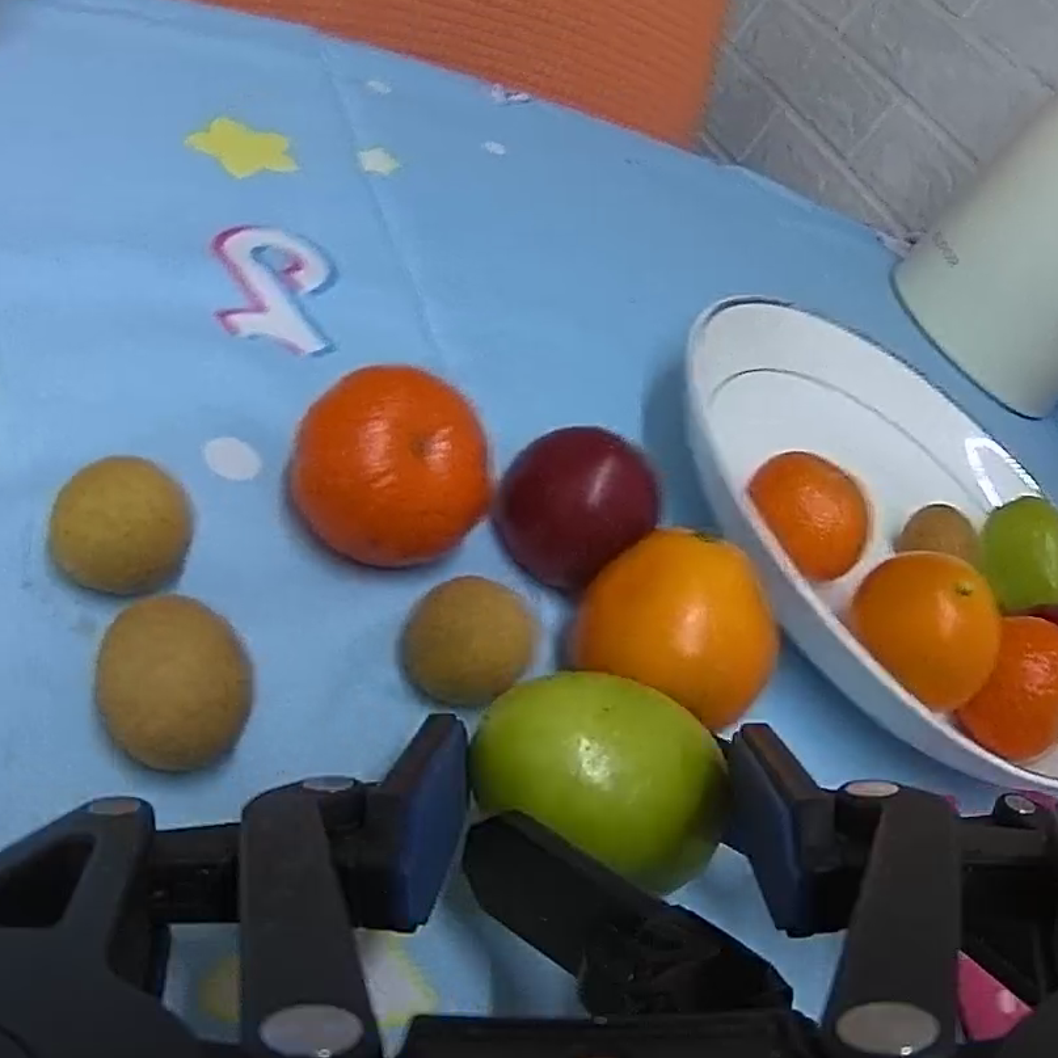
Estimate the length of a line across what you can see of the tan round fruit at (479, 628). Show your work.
Real span ≈ 2.7 cm
Edges: (418, 690), (516, 592)
Apparent span = √((516 − 418)² + (690 − 592)²) = 139 px
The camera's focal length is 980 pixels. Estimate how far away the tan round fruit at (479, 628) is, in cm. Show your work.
Depth = focal length × real span / apparent span = 980 × 2.7 / 139 = 19.0 cm
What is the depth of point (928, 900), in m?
0.078
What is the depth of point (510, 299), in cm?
30.8
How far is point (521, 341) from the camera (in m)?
0.295
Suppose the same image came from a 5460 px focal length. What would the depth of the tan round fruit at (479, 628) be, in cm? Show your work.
Depth = focal length × real span / apparent span = 5460 × 2.7 / 139 = 106.1 cm
